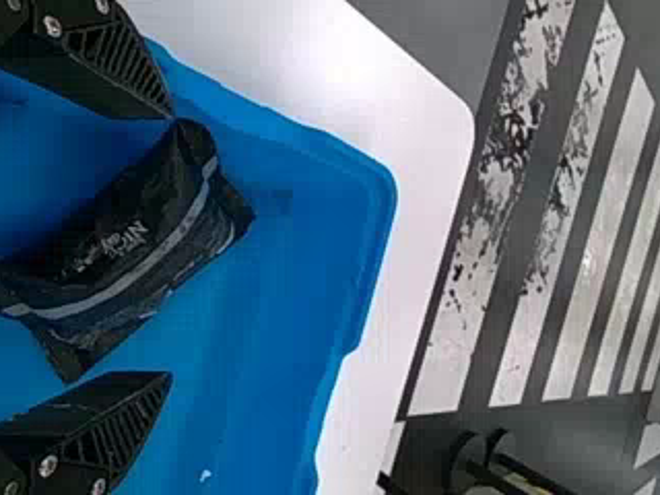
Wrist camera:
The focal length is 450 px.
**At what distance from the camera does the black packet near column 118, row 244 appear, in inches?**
8.2 in

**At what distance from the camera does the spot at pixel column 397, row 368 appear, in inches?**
17.5 in

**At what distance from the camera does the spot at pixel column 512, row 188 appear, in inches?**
81.6 in

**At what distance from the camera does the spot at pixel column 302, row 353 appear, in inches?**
11.7 in

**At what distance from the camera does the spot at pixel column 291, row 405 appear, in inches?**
11.6 in

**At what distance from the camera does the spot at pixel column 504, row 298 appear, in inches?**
87.8 in

